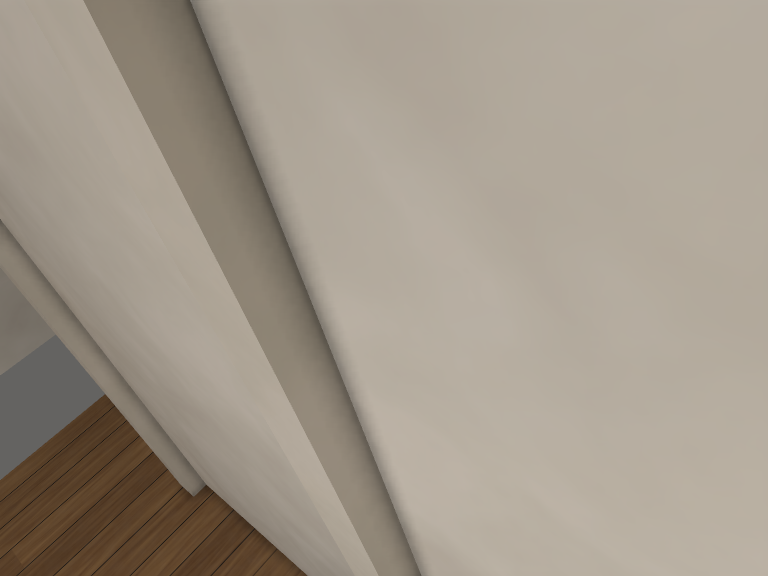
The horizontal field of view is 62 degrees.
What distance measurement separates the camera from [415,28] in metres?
0.324

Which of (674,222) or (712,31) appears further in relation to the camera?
(674,222)

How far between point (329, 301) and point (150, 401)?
1746 millimetres

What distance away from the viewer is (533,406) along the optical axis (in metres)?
0.486

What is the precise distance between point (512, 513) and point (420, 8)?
20.17 inches

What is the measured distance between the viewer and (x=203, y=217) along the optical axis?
51.4 centimetres

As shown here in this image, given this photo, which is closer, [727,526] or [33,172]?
[727,526]

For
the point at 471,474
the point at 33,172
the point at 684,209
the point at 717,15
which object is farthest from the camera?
the point at 33,172

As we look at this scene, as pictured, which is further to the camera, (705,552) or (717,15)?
(705,552)

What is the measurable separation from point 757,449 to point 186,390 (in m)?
1.354

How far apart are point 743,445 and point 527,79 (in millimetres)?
239

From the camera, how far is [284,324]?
2.064 feet

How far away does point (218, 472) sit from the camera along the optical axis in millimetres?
2155

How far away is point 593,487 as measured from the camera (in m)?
0.504

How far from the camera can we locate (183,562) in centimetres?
250.3

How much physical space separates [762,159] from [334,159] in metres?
0.276

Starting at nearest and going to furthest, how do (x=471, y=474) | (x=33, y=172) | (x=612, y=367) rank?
(x=612, y=367) → (x=471, y=474) → (x=33, y=172)

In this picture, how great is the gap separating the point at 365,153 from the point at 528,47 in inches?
6.17

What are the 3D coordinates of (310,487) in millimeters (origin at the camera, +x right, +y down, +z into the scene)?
(-104, 281, 895)

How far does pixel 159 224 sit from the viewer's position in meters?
0.582

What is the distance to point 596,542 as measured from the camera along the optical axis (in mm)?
564

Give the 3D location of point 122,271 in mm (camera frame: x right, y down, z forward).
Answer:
(-472, -30, 1148)

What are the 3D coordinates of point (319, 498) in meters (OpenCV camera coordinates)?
(-0.092, 0.299, 0.902)
